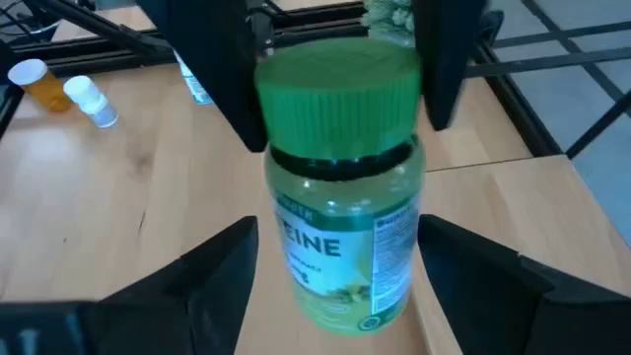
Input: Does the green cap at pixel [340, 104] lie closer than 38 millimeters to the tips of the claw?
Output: Nope.
